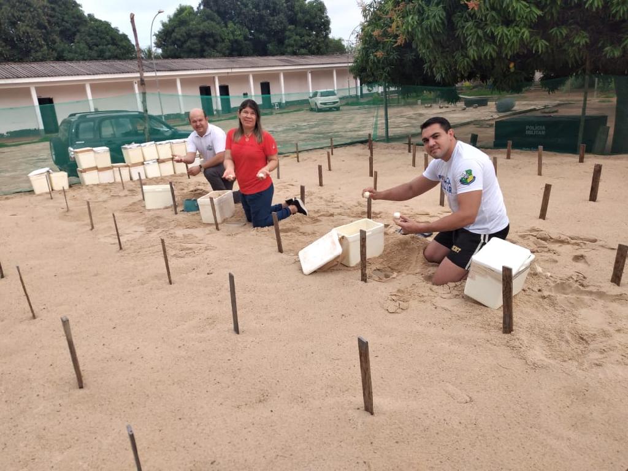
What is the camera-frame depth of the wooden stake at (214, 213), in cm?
511.9
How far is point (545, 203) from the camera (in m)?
4.867
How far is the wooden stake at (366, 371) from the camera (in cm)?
215.2
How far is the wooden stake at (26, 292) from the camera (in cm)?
335.0
